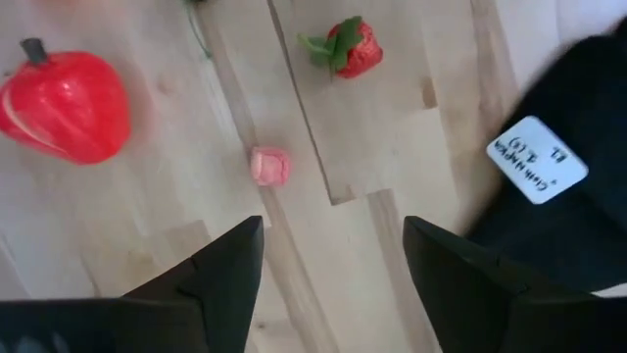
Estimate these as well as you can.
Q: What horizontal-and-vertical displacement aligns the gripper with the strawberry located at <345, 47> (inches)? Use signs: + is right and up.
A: [0.3, 2.4]
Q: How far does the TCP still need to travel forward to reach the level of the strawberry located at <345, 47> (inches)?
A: 3.4
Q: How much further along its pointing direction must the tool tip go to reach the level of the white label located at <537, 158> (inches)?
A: 3.8
